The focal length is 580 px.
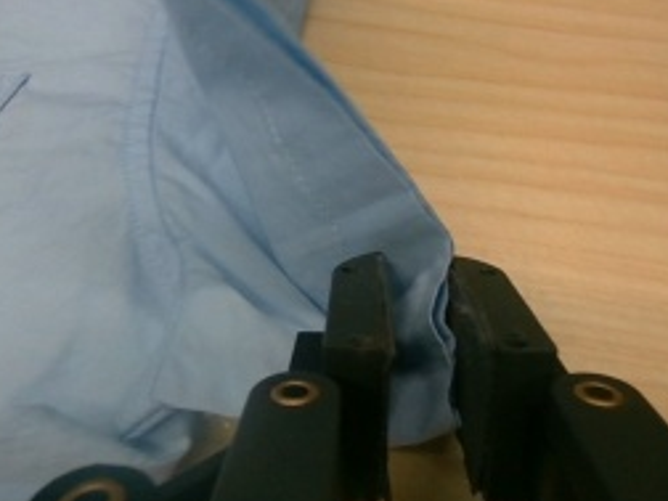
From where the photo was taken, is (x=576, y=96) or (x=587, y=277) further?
(x=576, y=96)

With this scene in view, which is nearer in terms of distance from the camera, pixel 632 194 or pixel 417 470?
pixel 417 470

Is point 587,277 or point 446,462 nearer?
point 446,462

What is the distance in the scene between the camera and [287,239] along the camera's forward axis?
103mm

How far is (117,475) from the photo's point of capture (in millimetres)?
60

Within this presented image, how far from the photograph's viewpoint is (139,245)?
0.104 m

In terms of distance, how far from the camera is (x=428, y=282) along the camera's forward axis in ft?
0.320

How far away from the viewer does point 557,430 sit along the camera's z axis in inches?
2.54

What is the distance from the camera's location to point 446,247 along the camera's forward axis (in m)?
0.100

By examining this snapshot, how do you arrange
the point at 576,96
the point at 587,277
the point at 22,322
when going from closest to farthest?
the point at 22,322 → the point at 587,277 → the point at 576,96

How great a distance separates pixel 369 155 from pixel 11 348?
70 mm

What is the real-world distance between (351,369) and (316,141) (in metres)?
0.058

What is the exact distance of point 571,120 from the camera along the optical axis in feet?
0.491

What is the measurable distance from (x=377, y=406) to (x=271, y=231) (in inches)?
1.70

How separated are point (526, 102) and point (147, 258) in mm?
107

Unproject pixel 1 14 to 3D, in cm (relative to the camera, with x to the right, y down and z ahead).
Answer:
(-8.9, -6.3, 15.9)

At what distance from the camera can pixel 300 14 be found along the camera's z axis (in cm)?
16.7

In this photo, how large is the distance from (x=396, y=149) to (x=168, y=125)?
55mm

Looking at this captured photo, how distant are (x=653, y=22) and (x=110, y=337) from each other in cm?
17.1

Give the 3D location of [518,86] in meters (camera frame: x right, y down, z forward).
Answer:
(0.050, -0.045, 0.156)

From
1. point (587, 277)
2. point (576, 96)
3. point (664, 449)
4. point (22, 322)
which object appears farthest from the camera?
point (576, 96)

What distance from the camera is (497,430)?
0.236ft

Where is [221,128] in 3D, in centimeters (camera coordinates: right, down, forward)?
(-2.4, -2.6, 12.4)
